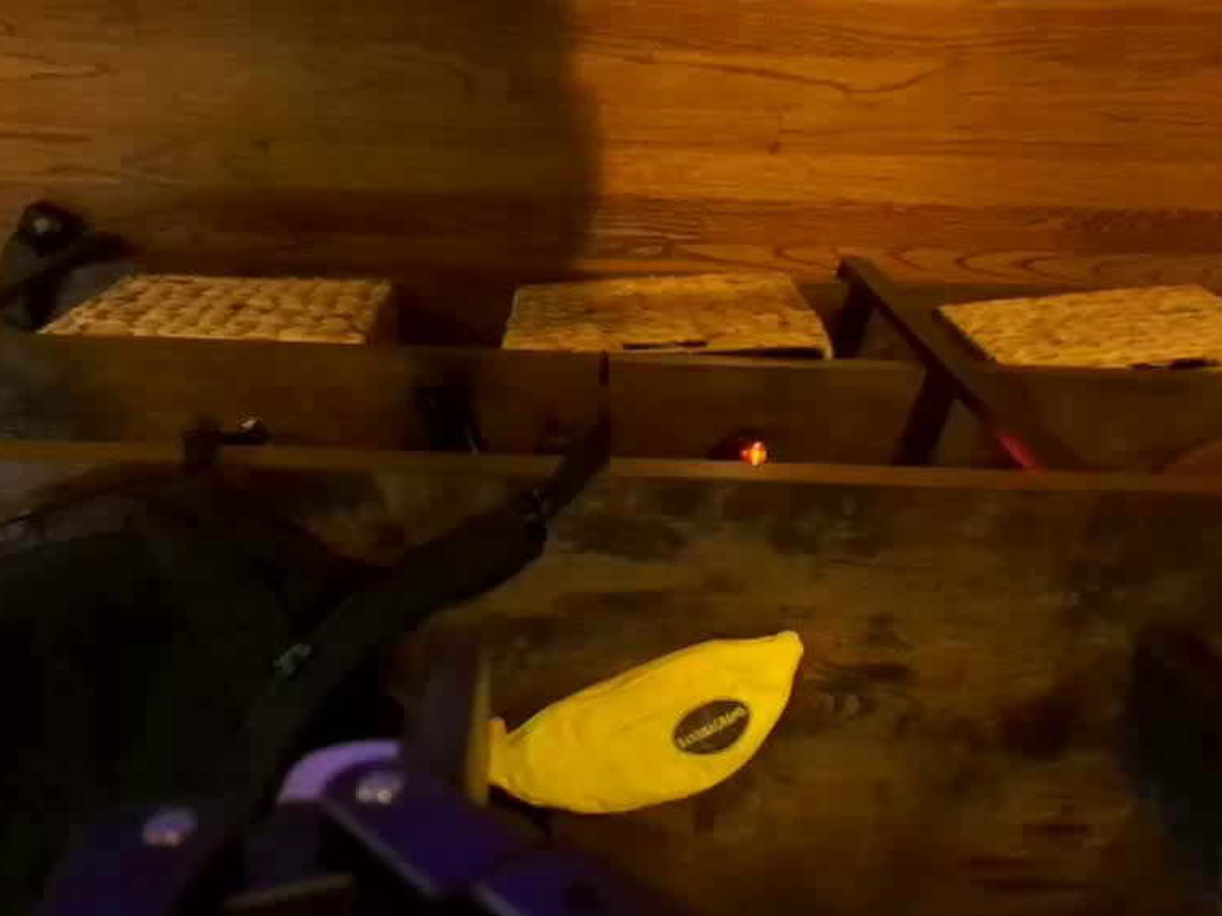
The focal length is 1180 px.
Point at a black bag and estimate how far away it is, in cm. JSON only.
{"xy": [37, 693], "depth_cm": 66.9}
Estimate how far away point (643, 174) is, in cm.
136.7
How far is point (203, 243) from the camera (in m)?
1.398
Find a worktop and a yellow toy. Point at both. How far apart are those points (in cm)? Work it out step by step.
Worktop: at (970, 590), depth ≈ 73.4 cm
Yellow toy: at (615, 747), depth ≈ 72.7 cm
Difference in the image plane ≈ 24.0 cm
Depth difference = 73.4 - 72.7 = 0.7 cm
Distance = √(difference in the image plane² + depth difference²) = √(24.0² + 0.7²) = 24.0 cm
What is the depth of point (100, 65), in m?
1.309
